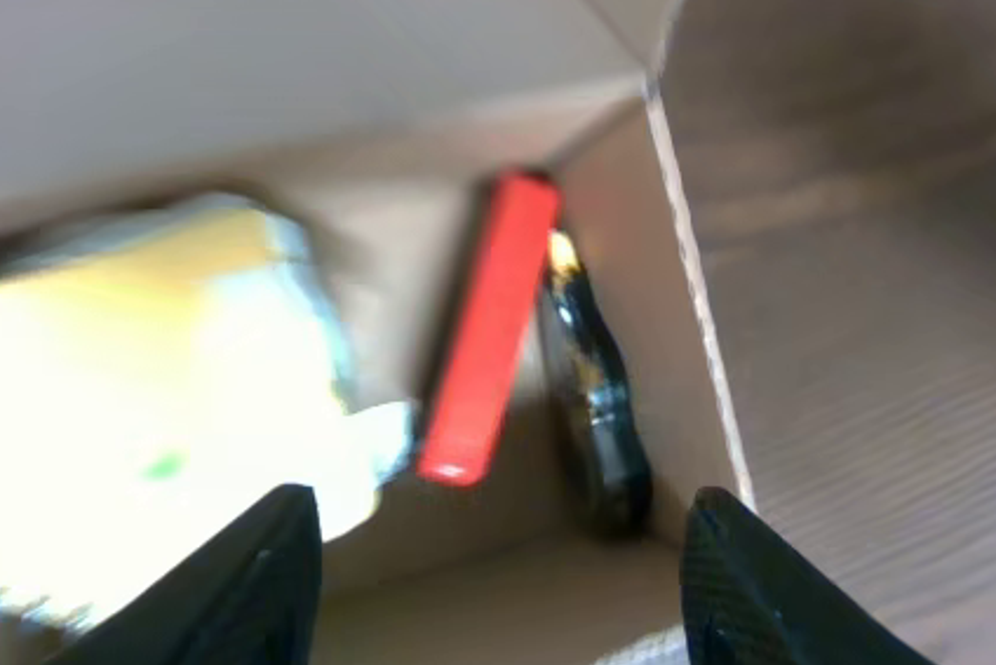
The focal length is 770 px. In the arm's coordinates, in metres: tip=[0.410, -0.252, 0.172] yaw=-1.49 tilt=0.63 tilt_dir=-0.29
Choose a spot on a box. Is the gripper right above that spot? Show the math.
Box: at (327, 66)
Going straight down, the gripper lands at: (393, 440)
Gap right in the image ≈ -0.018 m
Gap up in the image ≈ 0.095 m
Image right, in the arm's axes = (cos(yaw), sin(yaw)) = (cos(-1.49), sin(-1.49)) = (0.081, -0.997)
Image up, in the arm's axes = (-sin(yaw), cos(yaw)) = (0.997, 0.081)
Move = gap right × image right + gap up × image up = -0.018 × (0.081, -0.997) + 0.095 × (0.997, 0.081) = (0.093, 0.026) m
New position = tip + move = (0.410, -0.252) + (0.093, 0.026) = (0.503, -0.226) m
Length of the move = √(0.093² + 0.026²) = 0.097 m
Lined up (within 0.02 m)? 0.097 ≥ 0.02, so no
